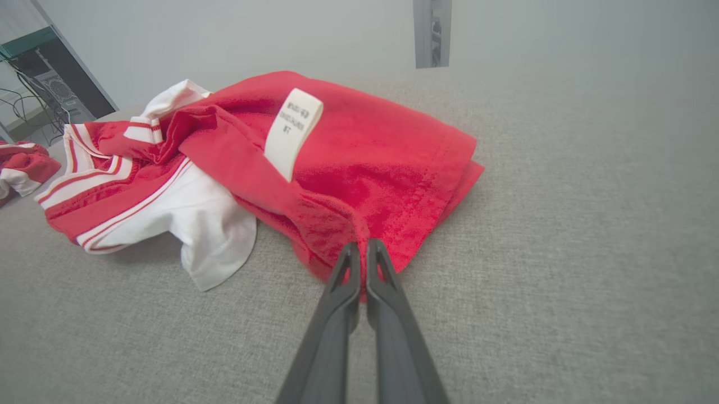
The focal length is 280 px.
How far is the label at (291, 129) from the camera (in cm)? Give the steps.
Real size ~ 3.1 cm
Edges: (274, 166), (308, 94)
Apparent size = sqrt((308 - 274)**2 + (166 - 94)**2) = 80 px
Distance = focal length * real size / apparent size = 280 * 3.1 / 80 = 10.8 cm
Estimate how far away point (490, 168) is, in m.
0.173
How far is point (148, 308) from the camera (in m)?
0.154
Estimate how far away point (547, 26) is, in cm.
46.5
